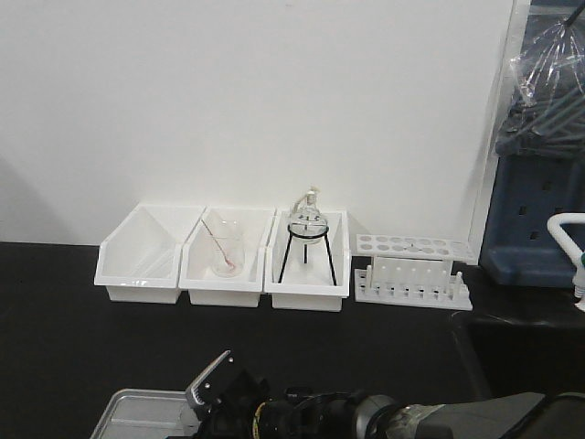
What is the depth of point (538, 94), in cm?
78.3
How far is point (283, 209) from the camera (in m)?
0.99
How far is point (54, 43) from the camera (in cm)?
89.5
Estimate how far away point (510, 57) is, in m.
0.82
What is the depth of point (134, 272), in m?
0.96
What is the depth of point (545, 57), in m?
0.79
